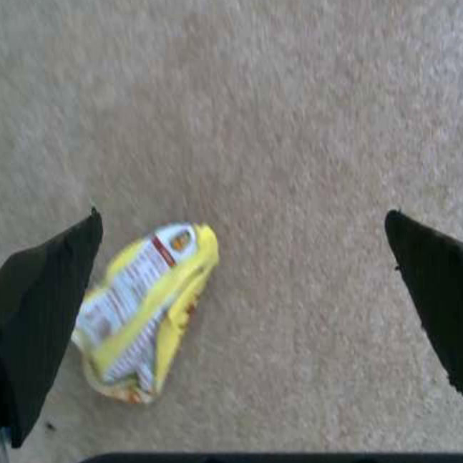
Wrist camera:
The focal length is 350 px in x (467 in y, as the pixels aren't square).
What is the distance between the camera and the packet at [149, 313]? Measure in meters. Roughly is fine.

0.21 meters

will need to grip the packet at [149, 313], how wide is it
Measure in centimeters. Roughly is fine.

6 centimeters

